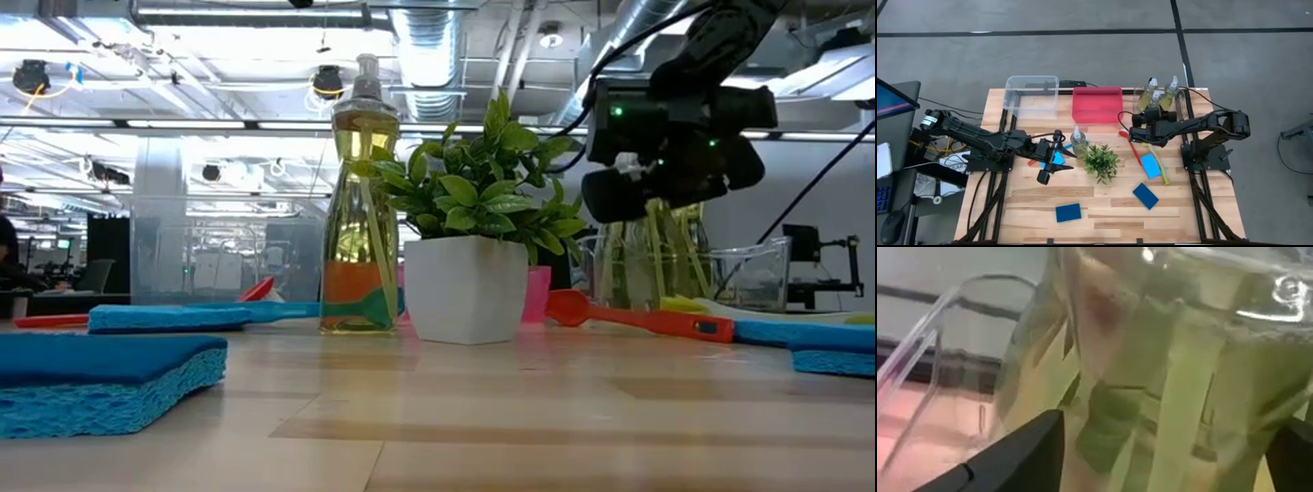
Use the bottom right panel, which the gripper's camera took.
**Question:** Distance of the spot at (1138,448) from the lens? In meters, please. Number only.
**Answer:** 0.103

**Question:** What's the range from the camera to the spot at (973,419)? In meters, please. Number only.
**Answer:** 0.277

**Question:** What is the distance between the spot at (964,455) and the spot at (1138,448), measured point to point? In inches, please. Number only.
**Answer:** 7.0

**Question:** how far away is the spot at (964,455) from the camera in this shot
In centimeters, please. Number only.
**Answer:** 25.5

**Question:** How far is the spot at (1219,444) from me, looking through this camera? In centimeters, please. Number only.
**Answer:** 9.9

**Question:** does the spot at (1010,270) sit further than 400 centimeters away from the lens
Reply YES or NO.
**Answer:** NO

